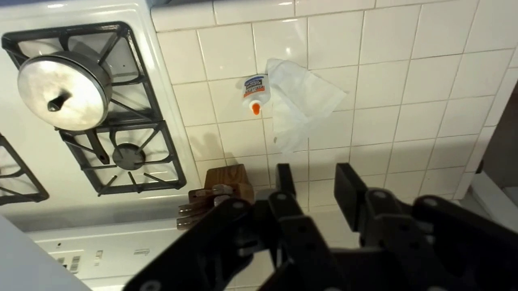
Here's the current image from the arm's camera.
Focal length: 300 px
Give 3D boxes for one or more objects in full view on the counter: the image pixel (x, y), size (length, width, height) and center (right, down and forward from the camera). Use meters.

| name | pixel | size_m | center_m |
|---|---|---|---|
| white glue bottle | [256, 93] | [0.056, 0.024, 0.127] | [-0.005, -0.113, 0.613] |

